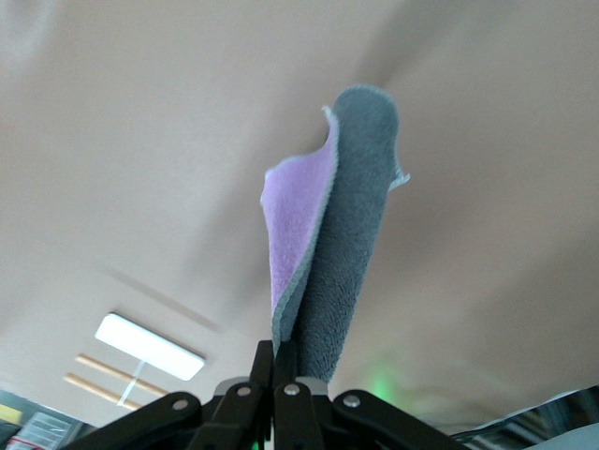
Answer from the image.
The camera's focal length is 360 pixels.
### Say which is more distant from the camera: the towel at pixel (328,253) or the surface at (268,389).
The towel at pixel (328,253).

